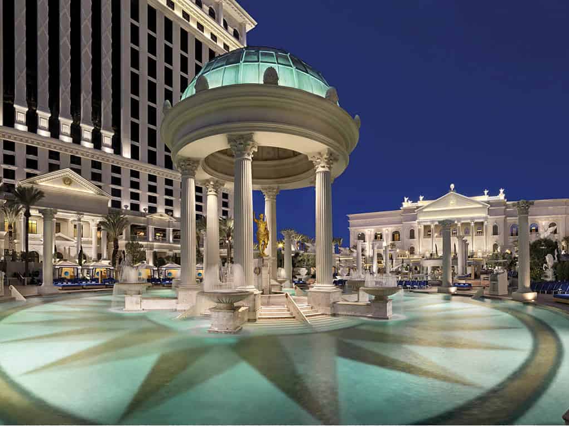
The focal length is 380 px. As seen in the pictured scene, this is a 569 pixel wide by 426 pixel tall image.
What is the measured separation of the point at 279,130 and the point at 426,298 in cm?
1524

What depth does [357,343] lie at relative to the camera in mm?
9793

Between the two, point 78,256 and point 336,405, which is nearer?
point 336,405

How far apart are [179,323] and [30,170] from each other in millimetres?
55174

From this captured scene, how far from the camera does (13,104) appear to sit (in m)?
55.2

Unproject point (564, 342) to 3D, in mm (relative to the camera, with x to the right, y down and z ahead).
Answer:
(7179, 3327, 9672)

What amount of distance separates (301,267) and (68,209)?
35085mm

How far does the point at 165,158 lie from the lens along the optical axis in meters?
77.8

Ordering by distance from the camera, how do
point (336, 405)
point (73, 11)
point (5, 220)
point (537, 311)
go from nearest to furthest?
point (336, 405) → point (537, 311) → point (5, 220) → point (73, 11)

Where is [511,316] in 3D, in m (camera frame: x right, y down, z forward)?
(8.91, 4.05, 14.86)

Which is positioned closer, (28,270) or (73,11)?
(28,270)

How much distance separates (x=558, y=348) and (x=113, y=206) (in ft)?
223

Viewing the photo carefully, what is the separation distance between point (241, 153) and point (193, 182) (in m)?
4.34

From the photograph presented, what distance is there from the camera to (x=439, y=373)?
696 cm

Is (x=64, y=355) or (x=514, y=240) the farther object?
(x=514, y=240)

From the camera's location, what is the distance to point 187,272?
16905 mm

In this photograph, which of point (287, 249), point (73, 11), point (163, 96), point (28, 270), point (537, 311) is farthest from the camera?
point (163, 96)

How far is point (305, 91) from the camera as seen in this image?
13986mm

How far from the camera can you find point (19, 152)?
2161 inches

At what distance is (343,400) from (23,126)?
65765 millimetres

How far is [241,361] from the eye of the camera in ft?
26.2

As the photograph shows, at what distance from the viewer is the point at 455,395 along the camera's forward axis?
5.78 m

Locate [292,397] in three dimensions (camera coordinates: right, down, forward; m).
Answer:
(0.12, 2.80, 5.77)
